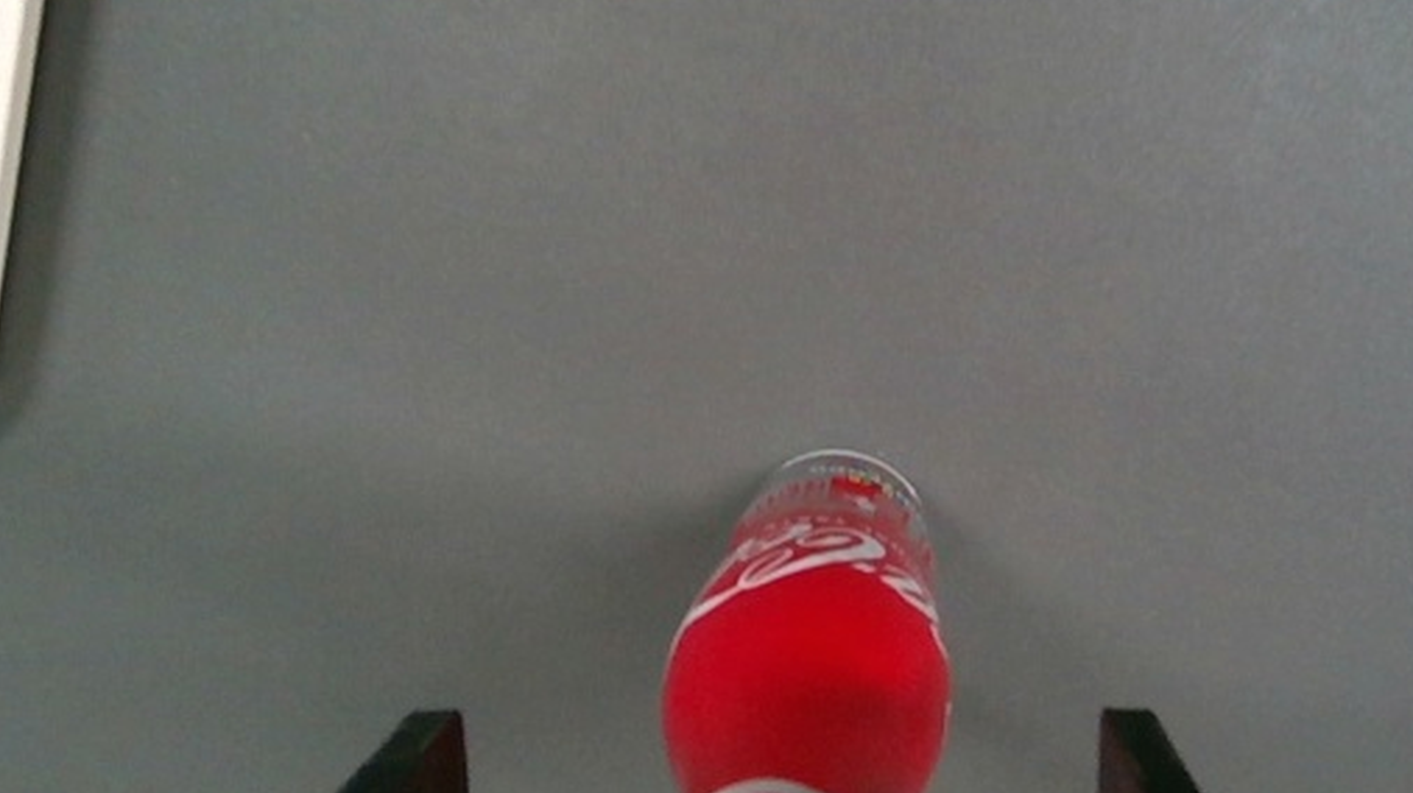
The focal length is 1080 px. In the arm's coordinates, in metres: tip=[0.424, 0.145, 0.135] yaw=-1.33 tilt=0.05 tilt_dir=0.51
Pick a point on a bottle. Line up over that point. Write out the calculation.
Bottle: pixel (805, 674)
Where the gripper would land: (784, 667)
Gap right in the image: about 0.004 m
Gap up in the image: about -0.001 m
Image right, in the arm's axes = (cos(yaw), sin(yaw)) = (cos(-1.33), sin(-1.33)) = (0.238, -0.971)
Image up, in the arm's axes = (-sin(yaw), cos(yaw)) = (0.971, 0.238)
Move = gap right * image right + gap up * image up = 0.004 * (0.238, -0.971) + (-0.001) * (0.971, 0.238) = (0.000, -0.004) m
Goal = tip + move = (0.424, 0.145) + (0.000, -0.004) = (0.424, 0.141) m
Length of the move = sqrt(0.000^2 + (-0.004)^2) = 0.004 m
Already lined up (within 0.02 m)? 0.004 < 0.02, so yes
